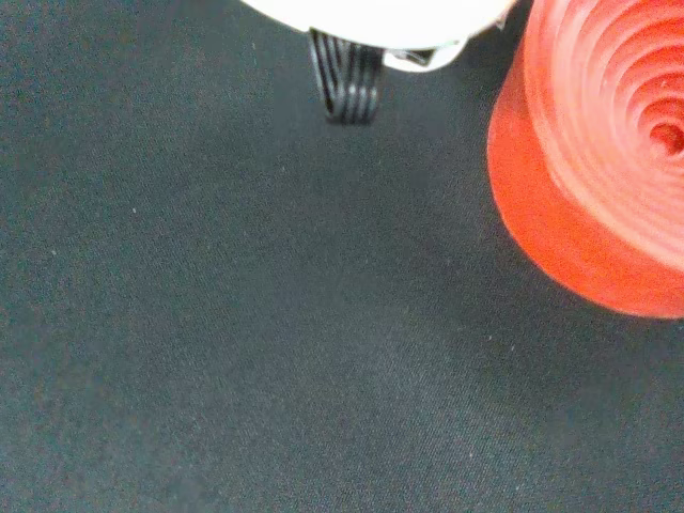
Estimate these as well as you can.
Say the depth of the surface at (292, 479). Give it in centimetres.
Answer:
17.7
What's the length of the vector from the surface at (372, 243) to the surface at (49, 49)? Give it in centimetres.
Answer:
11.9
Say whether the surface at (278, 484) is located less than 8 centimeters from the camera that shot this. Reply YES or NO.
Answer:
NO
How far into the scene is the surface at (285, 260), counting from the camera? Give it in centimetres.
Answer:
19.0
Distance of the surface at (8, 105) from the lens? Give it in centimetres.
Answer:
20.4
Need to know how much deeper the surface at (49, 49) is than the surface at (504, 402). Give it in centimetres.
Answer:
2.8
Is it more than 11 centimeters from the camera to the surface at (372, 243)? Reply YES or NO.
Answer:
YES
